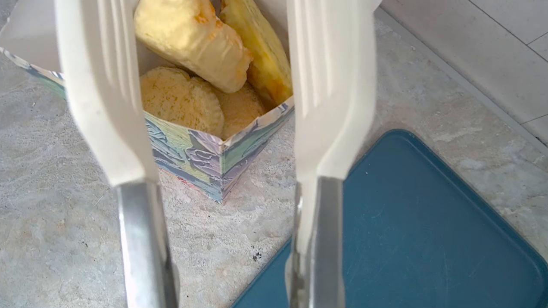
- how far forward along the gripper's pointing direction is the fake bread at (190, 38) relative to the finger tips
- The fake bread at (190, 38): 15.4 centimeters.
- What left/right and up/down correction puts the fake bread at (190, 38) dead ahead of the jaws?
- I'd say 3.0 centimeters to the left and 5.3 centimeters up.
